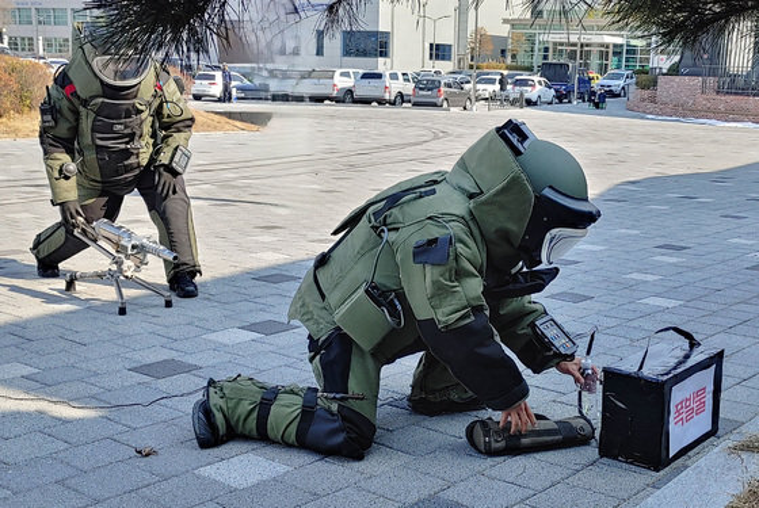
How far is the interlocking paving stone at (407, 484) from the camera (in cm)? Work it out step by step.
Opposite edges: (360, 485), (444, 484)
Actual size: about 32.1 cm
Size in pixels = sqrt((444 - 360)^2 + (485 - 484)^2) = 84 px
Focal length: about 970 px
Depth = focal length * actual size / size in pixels = 970 * 32.1 / 84 = 370.7 cm
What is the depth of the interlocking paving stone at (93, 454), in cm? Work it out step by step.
Opposite edges: (68, 463), (130, 446)
Actual size: about 26.1 cm
Size in pixels = sqrt((130 - 68)^2 + (463 - 446)^2) = 64 px
Depth = focal length * actual size / size in pixels = 970 * 26.1 / 64 = 395.6 cm
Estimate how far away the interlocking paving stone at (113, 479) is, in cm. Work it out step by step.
Opposite edges: (70, 485), (149, 458)
Actual size: about 31.6 cm
Size in pixels = sqrt((149 - 70)^2 + (485 - 458)^2) = 83 px
Depth = focal length * actual size / size in pixels = 970 * 31.6 / 83 = 369.3 cm
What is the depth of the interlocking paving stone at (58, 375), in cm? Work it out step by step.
Opposite edges: (27, 380), (84, 370)
Actual size: about 29.2 cm
Size in pixels = sqrt((84 - 27)^2 + (380 - 370)^2) = 58 px
Depth = focal length * actual size / size in pixels = 970 * 29.2 / 58 = 488.3 cm
